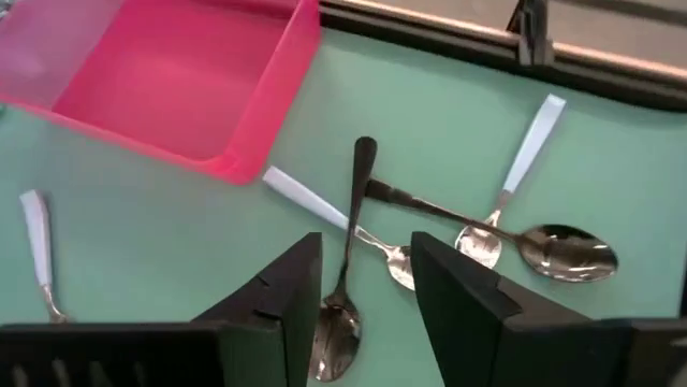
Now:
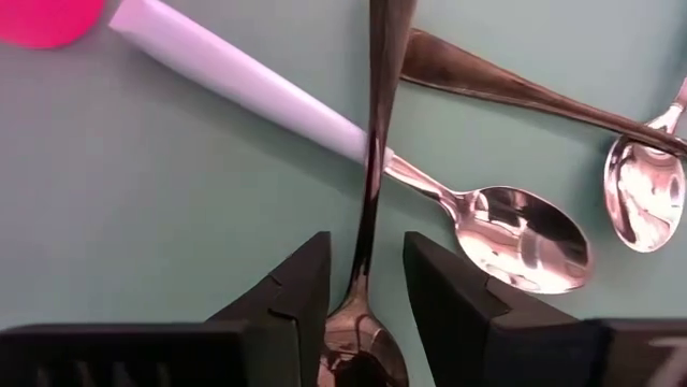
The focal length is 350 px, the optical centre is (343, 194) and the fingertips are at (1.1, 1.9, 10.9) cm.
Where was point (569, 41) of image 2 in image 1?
[443, 181]
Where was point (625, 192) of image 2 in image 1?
[464, 249]
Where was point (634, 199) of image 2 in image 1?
[468, 251]
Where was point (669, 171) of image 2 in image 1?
[487, 241]
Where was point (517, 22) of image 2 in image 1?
[420, 174]
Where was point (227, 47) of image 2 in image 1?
[299, 184]
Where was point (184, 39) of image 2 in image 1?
[286, 182]
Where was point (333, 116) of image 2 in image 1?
[336, 211]
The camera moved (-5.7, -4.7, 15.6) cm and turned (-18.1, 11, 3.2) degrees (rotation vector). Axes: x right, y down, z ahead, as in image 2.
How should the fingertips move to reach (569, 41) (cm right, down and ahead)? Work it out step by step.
Match in image 1: (443, 181)
Lens distortion: small
Without the rotation = (443, 181) rotated by (18.1, -11, -3.2) degrees = (373, 63)
Parallax in x = 373 - 569 = -196 px
Pixels from centre = 373 - 343 = 30 px
Depth = (focal length * move right - pixels from centre * move ahead) / parallax = (350 * (-5.7) - 30 * 15.6) / (-196) = (-1995 - 468) / (-196) = -2463 / (-196) = 12.6 cm
Right of the camera: about 8.3 cm
Down from the camera: about -5.6 cm
Offset = (right, down, depth) - fingertips = (8.3, -5.6, 12.6) - (1.1, 1.9, 10.9) = (7.2, -7.5, 1.7) cm
Between the fingers? no
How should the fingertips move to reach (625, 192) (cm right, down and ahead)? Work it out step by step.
Match in image 1: (464, 249)
Lens distortion: small
Without the rotation = (464, 249) rotated by (18.1, -11, -3.2) degrees = (392, 133)
Parallax in x = 392 - 625 = -233 px
Pixels from centre = 392 - 343 = 49 px
Depth = (focal length * move right - pixels from centre * move ahead) / parallax = (350 * (-5.7) - 49 * 15.6) / (-233) = (-1995 - 764.4) / (-233) = -2759.4 / (-233) = 11.8 cm
Right of the camera: about 9.7 cm
Down from the camera: about -0.1 cm
Offset = (right, down, depth) - fingertips = (9.7, -0.1, 11.8) - (1.1, 1.9, 10.9) = (8.6, -2.0, 0.9) cm
Between the fingers? no
